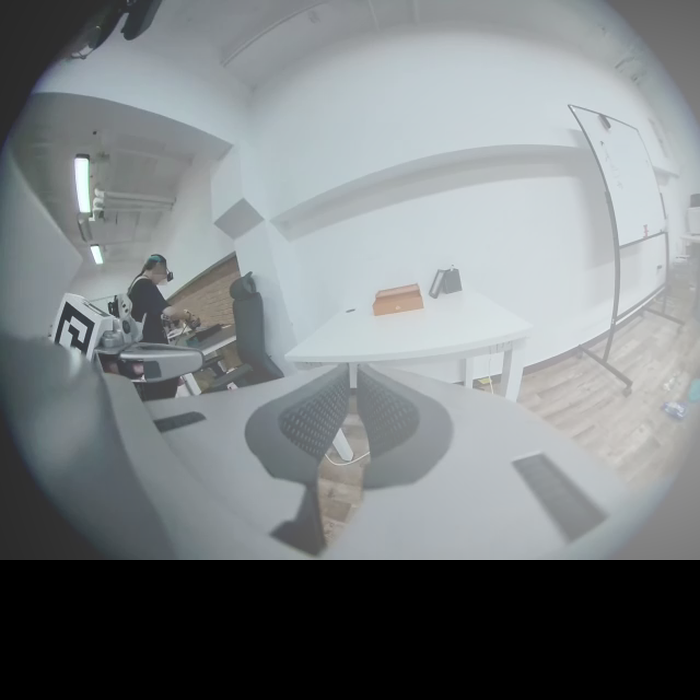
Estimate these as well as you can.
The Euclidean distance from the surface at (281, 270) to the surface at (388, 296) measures 79.3 cm.
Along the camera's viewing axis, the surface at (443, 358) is 45.3 cm out.
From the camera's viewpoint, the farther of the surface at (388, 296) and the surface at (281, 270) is the surface at (281, 270).
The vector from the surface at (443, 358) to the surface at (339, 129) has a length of 138.3 cm.
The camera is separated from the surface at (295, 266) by 131.6 cm.
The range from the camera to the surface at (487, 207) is 83.6 cm.
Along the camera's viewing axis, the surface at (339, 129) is 88.3 cm out.
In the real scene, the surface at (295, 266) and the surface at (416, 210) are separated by 99.5 cm, point to point.
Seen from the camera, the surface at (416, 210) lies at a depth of 98.4 cm.
